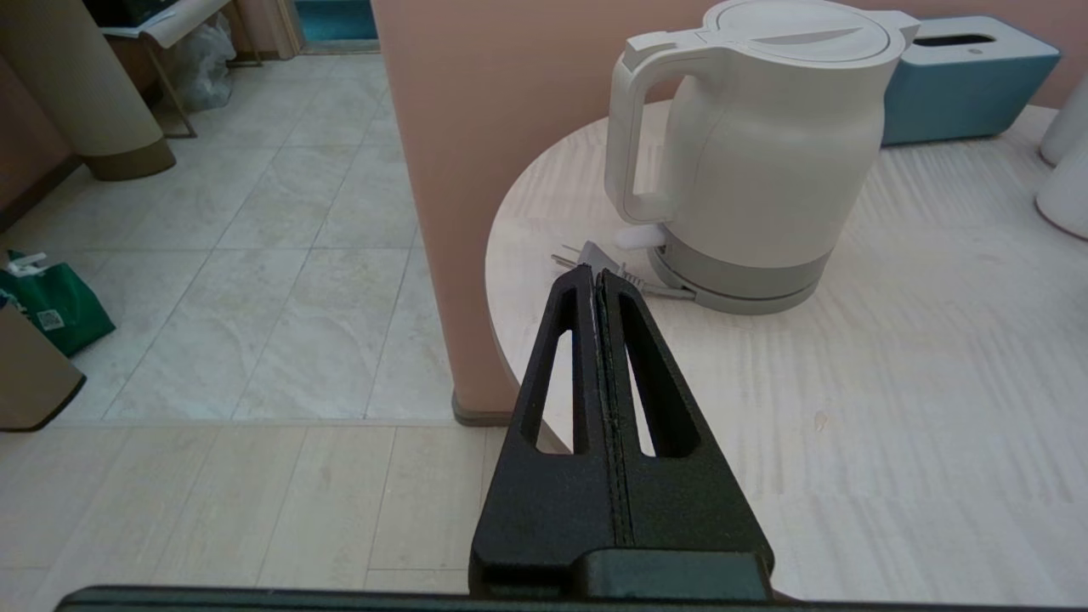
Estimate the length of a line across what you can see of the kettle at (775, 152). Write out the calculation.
Physical span: about 17.7 cm
Edge pixels: (609, 114), (867, 174)
Span in the image = sqrt((867 - 609)^2 + (174 - 114)^2) = 265 px
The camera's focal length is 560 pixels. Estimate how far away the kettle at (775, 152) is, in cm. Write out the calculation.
Depth = focal length * physical span / span in the image = 560 * 17.7 / 265 = 37.4 cm
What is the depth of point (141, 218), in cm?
179.6
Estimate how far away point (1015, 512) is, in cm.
32.1
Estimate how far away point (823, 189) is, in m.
0.367
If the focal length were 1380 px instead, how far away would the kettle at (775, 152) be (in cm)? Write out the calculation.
Depth = focal length * physical span / span in the image = 1380 * 17.7 / 265 = 92.2 cm
